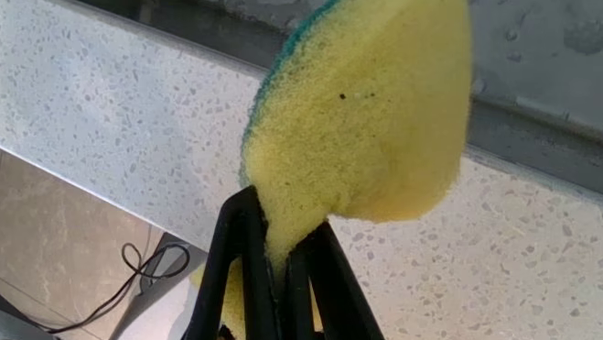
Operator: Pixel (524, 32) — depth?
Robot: Maybe 45.5 centimeters.
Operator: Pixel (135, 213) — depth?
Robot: Maybe 33.2 centimeters.
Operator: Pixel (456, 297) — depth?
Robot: Maybe 28.2 centimeters.
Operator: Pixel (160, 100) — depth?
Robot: Maybe 31.8 centimeters.
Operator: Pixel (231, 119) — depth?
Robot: Maybe 30.6 centimeters.
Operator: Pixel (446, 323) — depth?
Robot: Maybe 28.5 centimeters.
